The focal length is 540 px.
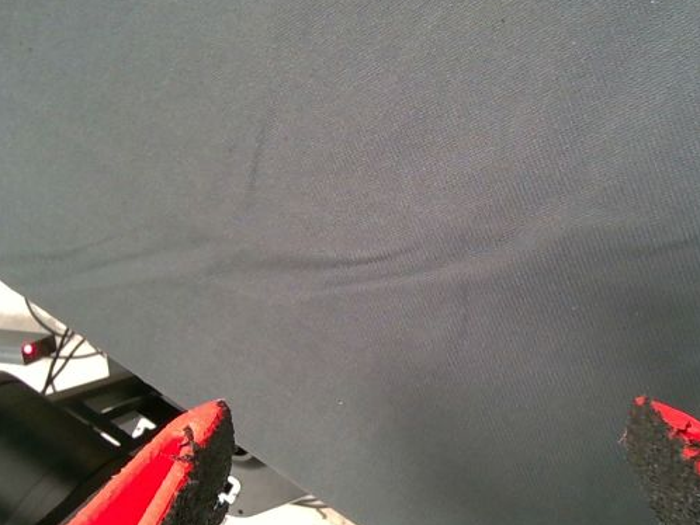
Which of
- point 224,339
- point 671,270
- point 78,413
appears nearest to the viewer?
point 671,270

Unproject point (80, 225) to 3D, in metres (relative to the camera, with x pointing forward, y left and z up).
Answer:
(0.196, 0.094, 0.013)

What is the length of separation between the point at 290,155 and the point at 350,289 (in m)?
0.04

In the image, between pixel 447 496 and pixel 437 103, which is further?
pixel 447 496

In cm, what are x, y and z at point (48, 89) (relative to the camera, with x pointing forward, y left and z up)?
(18.9, 10.0, 5.7)

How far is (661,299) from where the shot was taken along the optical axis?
0.457 feet

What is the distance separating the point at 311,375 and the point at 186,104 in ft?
0.31

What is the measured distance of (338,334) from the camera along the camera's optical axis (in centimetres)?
17.3

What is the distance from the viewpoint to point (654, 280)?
139 mm

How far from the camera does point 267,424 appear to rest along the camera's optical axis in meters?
0.19

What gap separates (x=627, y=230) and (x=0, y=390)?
53.4 cm

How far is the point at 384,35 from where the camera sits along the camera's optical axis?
5.91 inches

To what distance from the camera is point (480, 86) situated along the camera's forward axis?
145mm

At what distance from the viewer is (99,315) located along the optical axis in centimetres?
20.2

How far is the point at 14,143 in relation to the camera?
19.8 centimetres

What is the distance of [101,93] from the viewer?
0.598ft

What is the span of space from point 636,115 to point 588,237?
0.03m

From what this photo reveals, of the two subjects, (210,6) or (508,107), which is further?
(210,6)

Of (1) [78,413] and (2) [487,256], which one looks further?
(1) [78,413]

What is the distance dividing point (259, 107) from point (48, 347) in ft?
5.16

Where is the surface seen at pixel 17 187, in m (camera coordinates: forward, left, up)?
(0.202, 0.119, 0.027)

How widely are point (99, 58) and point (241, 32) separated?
0.167ft

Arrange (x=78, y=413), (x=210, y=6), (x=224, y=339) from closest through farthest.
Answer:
(x=210, y=6)
(x=224, y=339)
(x=78, y=413)
